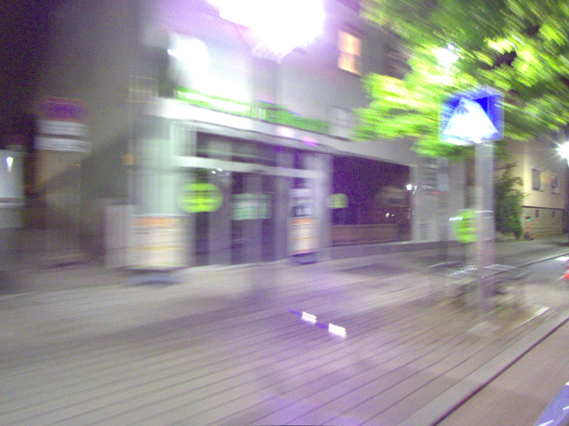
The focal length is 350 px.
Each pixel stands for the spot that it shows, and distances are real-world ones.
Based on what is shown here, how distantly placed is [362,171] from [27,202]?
54.6ft

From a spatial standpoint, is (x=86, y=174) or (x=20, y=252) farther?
(x=86, y=174)

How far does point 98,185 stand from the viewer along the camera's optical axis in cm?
999

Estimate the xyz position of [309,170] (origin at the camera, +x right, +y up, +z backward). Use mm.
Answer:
(686, 1105, -9607)

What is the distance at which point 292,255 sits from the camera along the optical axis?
372 inches

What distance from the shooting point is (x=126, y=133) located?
7.86 metres

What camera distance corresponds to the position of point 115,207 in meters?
7.11

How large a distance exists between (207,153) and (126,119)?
6.25 ft

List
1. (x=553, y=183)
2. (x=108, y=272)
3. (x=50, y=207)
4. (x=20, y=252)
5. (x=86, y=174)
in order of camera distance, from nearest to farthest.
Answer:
(x=108, y=272) → (x=20, y=252) → (x=86, y=174) → (x=50, y=207) → (x=553, y=183)

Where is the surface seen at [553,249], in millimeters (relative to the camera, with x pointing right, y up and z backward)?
(10174, -1341, -13080)

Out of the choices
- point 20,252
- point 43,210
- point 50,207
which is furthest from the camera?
point 50,207

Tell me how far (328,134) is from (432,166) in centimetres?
561

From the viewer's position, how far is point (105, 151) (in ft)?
30.8

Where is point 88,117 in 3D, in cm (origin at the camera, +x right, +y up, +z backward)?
(-604, 284, -1107)

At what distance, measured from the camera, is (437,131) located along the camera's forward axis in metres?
5.59

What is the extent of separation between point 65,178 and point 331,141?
431 inches

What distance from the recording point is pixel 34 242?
28.3 ft

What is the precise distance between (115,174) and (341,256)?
20.2 ft

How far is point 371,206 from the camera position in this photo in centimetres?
1362

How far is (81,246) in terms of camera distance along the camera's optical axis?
859cm

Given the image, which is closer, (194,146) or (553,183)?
(194,146)

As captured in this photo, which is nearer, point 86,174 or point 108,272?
point 108,272

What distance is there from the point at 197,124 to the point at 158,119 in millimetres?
771
